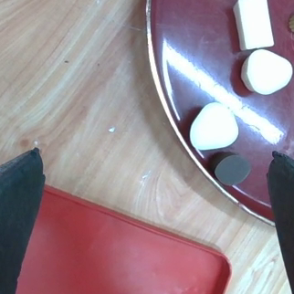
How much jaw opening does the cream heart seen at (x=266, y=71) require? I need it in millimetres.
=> 34 millimetres
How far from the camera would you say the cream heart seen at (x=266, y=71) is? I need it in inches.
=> 10.7 inches
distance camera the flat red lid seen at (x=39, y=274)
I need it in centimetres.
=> 25.9 centimetres
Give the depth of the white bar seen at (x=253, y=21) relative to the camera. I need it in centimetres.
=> 27.5 centimetres
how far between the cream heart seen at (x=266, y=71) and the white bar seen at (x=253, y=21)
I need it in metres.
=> 0.036 metres
